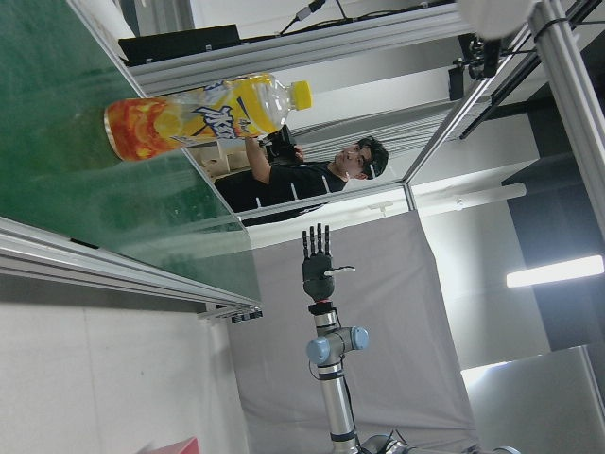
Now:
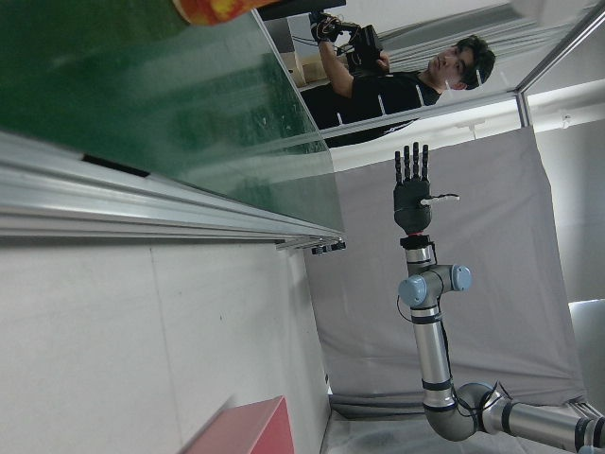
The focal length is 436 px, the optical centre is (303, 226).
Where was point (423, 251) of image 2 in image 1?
[328, 316]
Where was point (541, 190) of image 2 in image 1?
[428, 262]
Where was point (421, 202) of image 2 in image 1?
[324, 274]
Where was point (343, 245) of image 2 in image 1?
[260, 313]
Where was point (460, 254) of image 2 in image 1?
[365, 320]
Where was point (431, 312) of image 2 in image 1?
[334, 369]
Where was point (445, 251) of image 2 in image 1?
[353, 317]
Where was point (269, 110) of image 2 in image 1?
[183, 202]
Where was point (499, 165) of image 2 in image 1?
[393, 241]
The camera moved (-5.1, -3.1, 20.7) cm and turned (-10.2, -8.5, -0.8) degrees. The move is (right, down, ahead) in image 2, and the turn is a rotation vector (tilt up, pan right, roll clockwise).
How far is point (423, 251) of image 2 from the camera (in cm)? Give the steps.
In image 1: (328, 316)
Lens distortion: small
Corrected for the turn = (328, 316) rotated by (10.2, 8.5, 0.8) degrees = (392, 239)
Disparity in x = 392 - 423 = -31 px
Pixels from centre = 392 - 303 = 89 px
Depth = (focal length * move right - pixels from centre * move ahead) / disparity = (436 * (-5.1) - 89 * 20.7) / (-31) = (-2223.6 - 1842.3) / (-31) = -4065.9 / (-31) = 131.2 cm
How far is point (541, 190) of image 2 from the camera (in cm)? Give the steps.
In image 1: (428, 262)
Lens distortion: small
Corrected for the turn = (428, 262) rotated by (10.2, 8.5, 0.8) degrees = (502, 186)
Disparity in x = 502 - 541 = -39 px
Pixels from centre = 502 - 303 = 199 px
Depth = (focal length * move right - pixels from centre * move ahead) / disparity = (436 * (-5.1) - 199 * 20.7) / (-39) = (-2223.6 - 4119.3) / (-39) = -6342.9 / (-39) = 162.6 cm
